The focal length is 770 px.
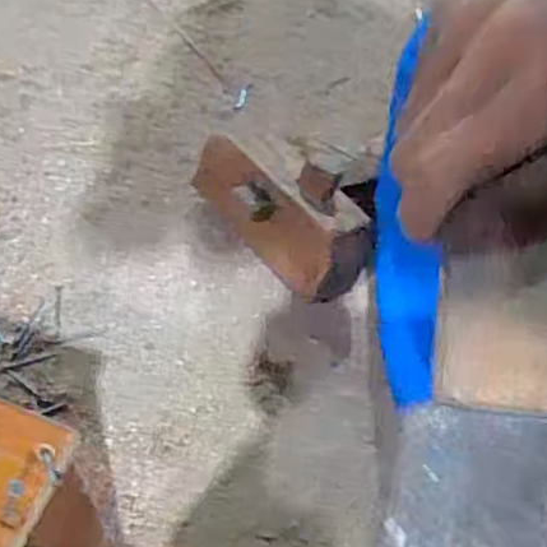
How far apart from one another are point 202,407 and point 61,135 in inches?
10.34

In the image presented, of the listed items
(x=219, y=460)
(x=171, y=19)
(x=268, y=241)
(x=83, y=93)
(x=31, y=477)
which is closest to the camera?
(x=31, y=477)

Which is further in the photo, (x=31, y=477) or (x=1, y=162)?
(x=1, y=162)

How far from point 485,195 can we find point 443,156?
0.019 metres

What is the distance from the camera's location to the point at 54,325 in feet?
1.681

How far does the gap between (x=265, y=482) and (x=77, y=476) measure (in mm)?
117

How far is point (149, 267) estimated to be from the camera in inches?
21.72

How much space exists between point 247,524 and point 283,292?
0.166m

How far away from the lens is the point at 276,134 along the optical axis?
0.645m

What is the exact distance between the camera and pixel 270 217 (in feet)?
1.728

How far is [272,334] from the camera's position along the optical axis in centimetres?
53.1

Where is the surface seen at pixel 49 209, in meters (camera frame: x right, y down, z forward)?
(-0.168, -0.048, 0.570)

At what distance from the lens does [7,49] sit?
0.668 metres

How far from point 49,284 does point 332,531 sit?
25.5cm

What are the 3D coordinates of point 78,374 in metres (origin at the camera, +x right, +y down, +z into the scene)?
(-0.129, 0.066, 0.493)

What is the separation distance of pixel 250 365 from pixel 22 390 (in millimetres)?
152

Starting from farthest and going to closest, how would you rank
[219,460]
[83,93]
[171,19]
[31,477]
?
[171,19] → [83,93] → [219,460] → [31,477]

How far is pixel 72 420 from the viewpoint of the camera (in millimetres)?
471

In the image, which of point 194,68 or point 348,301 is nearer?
point 348,301

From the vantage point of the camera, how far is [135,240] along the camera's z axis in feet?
1.850

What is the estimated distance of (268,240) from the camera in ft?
1.778

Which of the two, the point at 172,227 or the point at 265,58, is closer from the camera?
the point at 172,227

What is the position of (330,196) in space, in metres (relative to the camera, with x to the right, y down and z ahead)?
(0.036, -0.048, 0.522)
